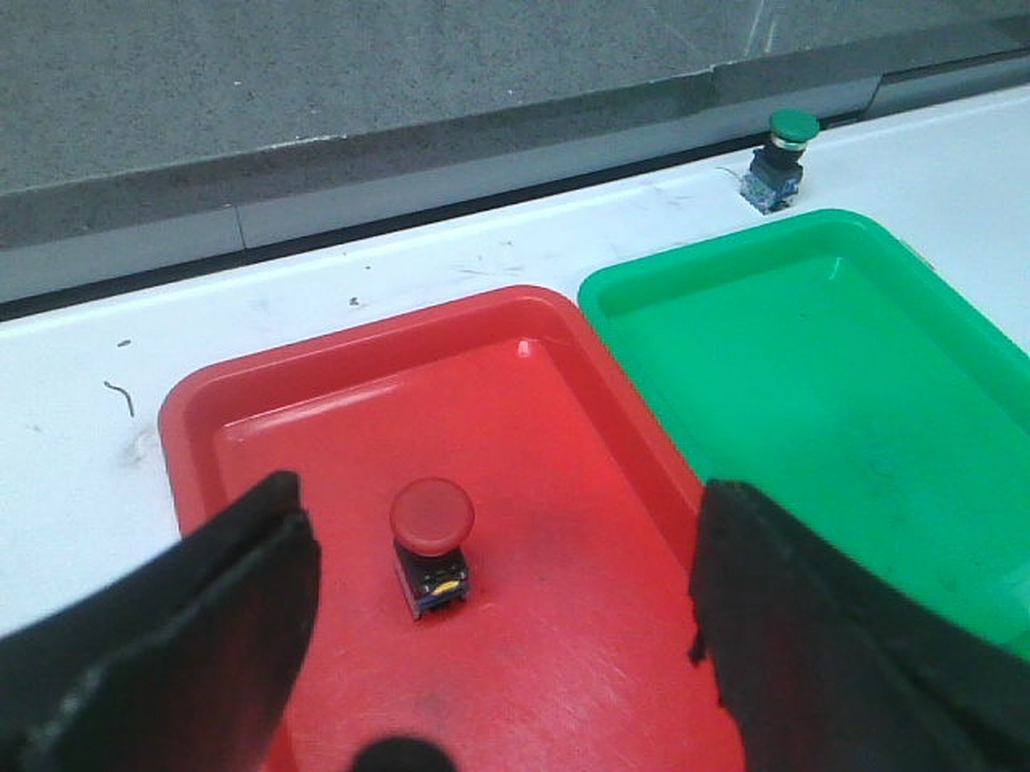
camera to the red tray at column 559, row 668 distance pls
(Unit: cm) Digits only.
39.1
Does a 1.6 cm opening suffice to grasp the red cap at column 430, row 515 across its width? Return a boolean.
False
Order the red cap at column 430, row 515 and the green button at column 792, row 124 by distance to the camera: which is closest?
red cap
